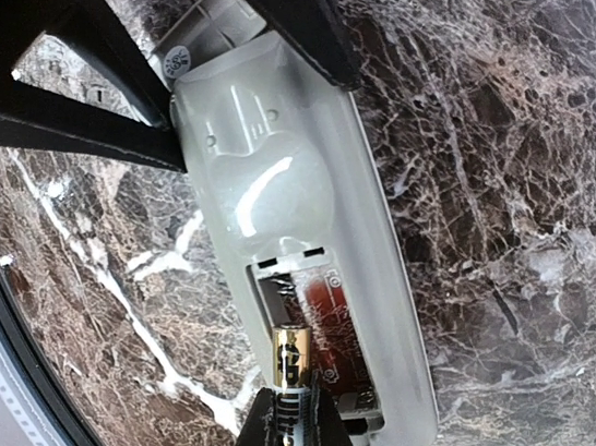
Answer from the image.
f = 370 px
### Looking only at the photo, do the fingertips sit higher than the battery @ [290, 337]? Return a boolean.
false

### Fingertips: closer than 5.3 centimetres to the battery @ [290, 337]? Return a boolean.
true

